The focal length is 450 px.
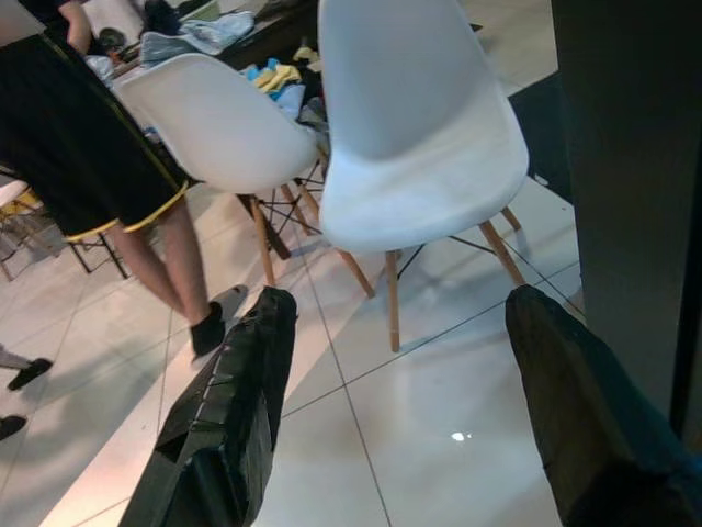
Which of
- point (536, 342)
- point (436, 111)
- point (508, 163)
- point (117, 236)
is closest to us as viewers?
point (536, 342)

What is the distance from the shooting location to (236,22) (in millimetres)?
1271

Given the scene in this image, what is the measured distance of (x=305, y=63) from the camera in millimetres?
1169

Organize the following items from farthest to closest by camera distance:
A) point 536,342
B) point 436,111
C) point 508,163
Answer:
point 436,111 > point 508,163 > point 536,342

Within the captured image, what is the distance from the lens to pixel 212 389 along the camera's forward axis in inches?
2.78

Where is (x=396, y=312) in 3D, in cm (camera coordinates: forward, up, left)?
(105.9, -11.7, -10.0)

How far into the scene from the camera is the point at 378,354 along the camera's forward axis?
112.6 cm

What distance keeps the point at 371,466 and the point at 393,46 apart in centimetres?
88.1

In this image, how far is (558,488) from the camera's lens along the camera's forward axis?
78 millimetres

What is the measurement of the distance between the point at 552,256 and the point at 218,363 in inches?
45.84

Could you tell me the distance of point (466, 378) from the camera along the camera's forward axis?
0.980 m

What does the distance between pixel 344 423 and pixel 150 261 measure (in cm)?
71.4

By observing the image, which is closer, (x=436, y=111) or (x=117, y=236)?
(x=436, y=111)

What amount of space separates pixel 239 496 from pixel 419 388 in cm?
98.7

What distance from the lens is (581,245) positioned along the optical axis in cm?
51.5

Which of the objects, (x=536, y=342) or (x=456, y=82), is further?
(x=456, y=82)

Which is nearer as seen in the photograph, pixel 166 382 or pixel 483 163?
pixel 483 163

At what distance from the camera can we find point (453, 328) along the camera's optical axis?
1089 mm

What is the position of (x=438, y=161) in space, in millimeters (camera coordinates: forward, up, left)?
(931, 209, -175)

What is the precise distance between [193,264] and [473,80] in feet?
2.909

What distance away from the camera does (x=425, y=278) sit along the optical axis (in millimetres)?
1250

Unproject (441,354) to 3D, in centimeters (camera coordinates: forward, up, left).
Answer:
(105.0, -21.4, -20.5)

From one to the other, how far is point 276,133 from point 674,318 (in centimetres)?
83.7
